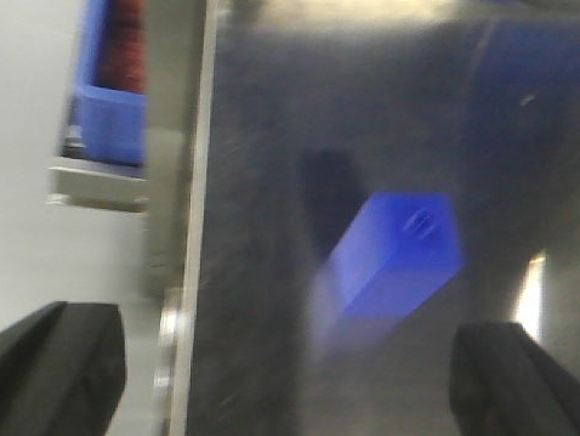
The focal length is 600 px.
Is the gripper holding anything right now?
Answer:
No, the fingers are open and nothing is gripped between them.
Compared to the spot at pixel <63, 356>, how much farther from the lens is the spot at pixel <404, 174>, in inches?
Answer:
Around 13 in
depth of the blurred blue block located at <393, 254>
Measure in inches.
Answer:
Around 12 in
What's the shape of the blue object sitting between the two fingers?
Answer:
roughly a rectangular block
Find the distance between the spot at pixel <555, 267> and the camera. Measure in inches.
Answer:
Around 16 in
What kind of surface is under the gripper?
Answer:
dark, shiny, reflective surface
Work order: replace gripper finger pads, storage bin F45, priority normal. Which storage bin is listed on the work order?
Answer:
F45
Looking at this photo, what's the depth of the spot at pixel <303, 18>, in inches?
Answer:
Around 18 in
